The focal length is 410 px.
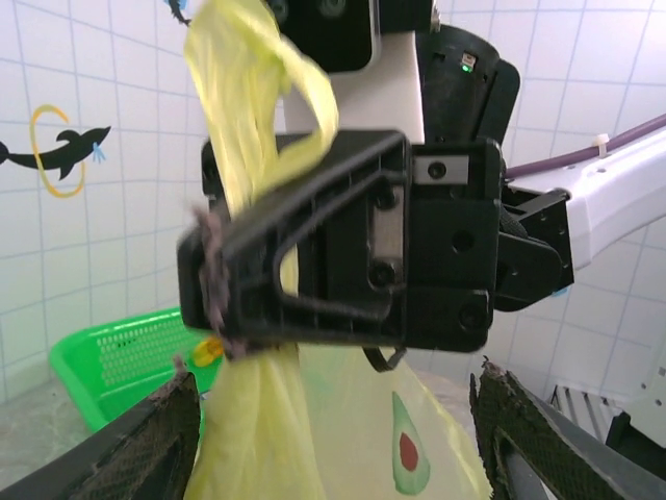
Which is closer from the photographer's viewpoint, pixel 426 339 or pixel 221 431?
pixel 221 431

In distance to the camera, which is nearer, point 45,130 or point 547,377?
point 45,130

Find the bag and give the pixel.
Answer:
(354, 427)

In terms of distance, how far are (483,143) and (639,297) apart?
706mm

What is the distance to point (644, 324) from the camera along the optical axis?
26.06 inches

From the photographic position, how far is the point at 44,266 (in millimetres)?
591

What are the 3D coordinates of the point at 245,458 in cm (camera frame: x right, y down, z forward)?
(-1.8, 4.2, 8.3)

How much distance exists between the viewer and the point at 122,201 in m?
0.695

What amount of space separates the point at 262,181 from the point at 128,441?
0.176 feet

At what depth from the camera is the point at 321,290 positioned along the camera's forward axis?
0.115 m

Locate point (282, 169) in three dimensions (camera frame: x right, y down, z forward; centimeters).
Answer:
(-1.1, -1.8, 8.9)

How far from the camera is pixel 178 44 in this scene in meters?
0.739

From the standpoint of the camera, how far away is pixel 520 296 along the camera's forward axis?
0.218m

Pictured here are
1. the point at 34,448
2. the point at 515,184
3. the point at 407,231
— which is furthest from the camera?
the point at 34,448

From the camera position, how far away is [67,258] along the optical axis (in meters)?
0.621

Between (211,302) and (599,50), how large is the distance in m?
0.761

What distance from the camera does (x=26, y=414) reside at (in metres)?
0.530

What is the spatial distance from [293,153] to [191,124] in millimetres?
800
